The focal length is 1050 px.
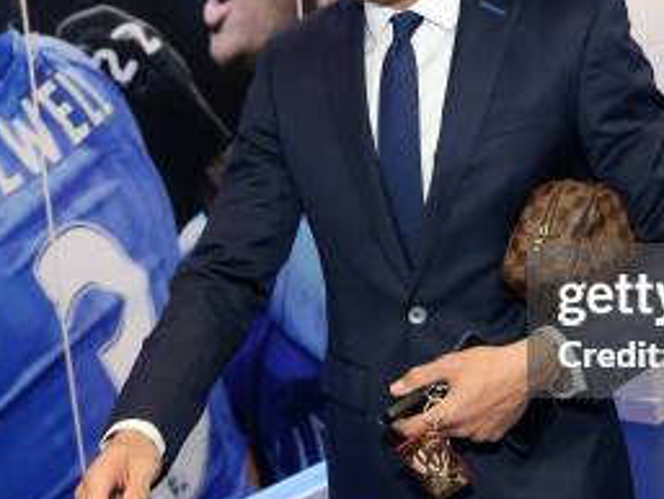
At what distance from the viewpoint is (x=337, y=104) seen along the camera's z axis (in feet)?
4.36

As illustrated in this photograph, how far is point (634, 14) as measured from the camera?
4097 mm

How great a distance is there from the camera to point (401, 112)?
4.23 feet

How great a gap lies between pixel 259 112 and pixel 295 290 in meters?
2.23

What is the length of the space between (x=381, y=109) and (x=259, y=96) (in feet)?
0.67

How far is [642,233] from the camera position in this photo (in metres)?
1.23

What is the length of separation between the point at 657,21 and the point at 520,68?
3.29 meters

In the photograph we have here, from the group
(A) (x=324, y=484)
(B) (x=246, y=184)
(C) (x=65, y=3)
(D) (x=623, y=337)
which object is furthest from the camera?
(A) (x=324, y=484)

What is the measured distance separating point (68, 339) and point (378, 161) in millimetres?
2021

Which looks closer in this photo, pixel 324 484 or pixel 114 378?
pixel 114 378

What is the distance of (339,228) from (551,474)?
394mm

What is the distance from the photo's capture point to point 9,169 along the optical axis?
2.97 metres

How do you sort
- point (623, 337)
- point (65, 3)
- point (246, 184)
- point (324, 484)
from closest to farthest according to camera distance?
point (623, 337) < point (246, 184) < point (65, 3) < point (324, 484)

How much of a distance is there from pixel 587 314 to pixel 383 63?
405mm

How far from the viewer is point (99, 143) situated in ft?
10.3

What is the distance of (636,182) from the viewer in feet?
3.99

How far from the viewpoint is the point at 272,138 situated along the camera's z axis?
1427 mm

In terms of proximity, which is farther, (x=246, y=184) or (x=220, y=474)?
(x=220, y=474)

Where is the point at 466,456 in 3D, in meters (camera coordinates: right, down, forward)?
(0.16, 0.25, 1.30)

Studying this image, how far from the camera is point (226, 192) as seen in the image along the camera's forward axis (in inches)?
56.8

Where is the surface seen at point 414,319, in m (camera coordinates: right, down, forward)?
(0.10, 0.08, 1.27)

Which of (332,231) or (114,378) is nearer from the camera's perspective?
(332,231)

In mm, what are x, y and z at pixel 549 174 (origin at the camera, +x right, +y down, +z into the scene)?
(263, -91, 1262)
